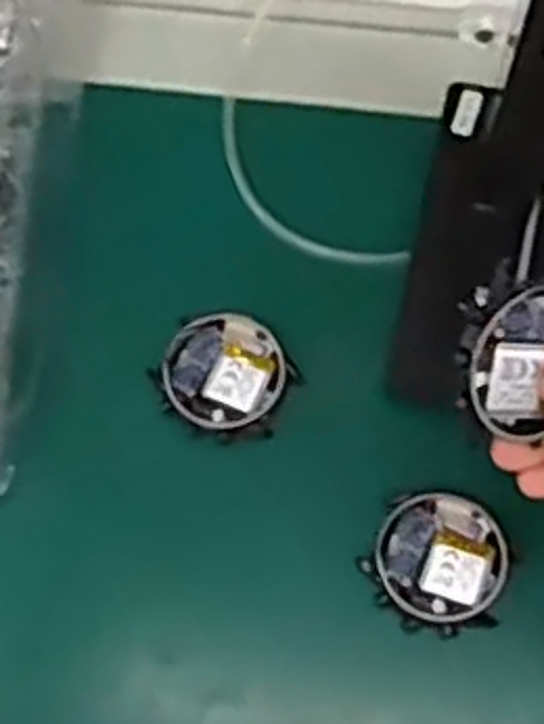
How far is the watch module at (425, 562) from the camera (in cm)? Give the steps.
Edge pixels: (357, 562), (511, 562)
Physical size: about 5.4 cm
Size in pixels = 511 - 357 = 154 px
Focal length: about 1180 px
Distance from the camera = focal length * physical size / size in pixels = 1180 * 5.4 / 154 = 41.4 cm
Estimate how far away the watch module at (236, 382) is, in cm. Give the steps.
Edge pixels: (157, 375), (298, 375)
Physical size: about 5.3 cm
Size in pixels = 298 - 157 = 141 px
Distance from the camera = focal length * physical size / size in pixels = 1180 * 5.3 / 141 = 44.4 cm
